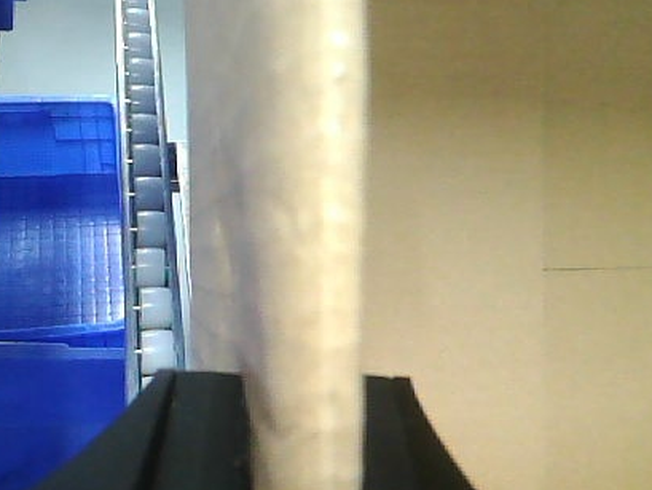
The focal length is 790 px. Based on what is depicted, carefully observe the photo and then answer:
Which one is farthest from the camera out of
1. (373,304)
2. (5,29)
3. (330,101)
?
(5,29)

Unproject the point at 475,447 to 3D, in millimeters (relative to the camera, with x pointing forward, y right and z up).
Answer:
(335, 62, -85)

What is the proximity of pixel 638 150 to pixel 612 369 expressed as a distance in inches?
3.78

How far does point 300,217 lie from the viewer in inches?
3.43

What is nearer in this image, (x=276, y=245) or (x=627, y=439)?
(x=276, y=245)

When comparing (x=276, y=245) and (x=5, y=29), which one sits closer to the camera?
(x=276, y=245)

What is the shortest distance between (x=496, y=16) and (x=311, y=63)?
10.74 inches

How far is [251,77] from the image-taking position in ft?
0.340

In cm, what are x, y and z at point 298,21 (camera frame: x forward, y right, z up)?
(8.8, -0.3, 2.5)

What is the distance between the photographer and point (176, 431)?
0.323 feet

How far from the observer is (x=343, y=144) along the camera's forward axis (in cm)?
8.6

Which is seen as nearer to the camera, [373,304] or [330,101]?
[330,101]

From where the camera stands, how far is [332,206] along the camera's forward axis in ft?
0.281

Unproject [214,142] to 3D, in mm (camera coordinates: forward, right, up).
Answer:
(139, -20, 18)

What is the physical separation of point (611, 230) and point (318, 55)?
11.63 inches

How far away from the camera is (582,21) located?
34.6 cm

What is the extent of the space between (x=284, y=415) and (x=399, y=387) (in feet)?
0.095

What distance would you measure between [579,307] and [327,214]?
28.6 cm

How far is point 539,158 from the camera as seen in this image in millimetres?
353

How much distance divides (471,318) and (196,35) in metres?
0.209

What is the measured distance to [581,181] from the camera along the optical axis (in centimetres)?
35.1

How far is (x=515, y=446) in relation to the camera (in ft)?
1.125

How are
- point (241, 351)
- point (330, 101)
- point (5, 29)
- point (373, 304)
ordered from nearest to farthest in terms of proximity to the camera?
point (330, 101) < point (241, 351) < point (373, 304) < point (5, 29)
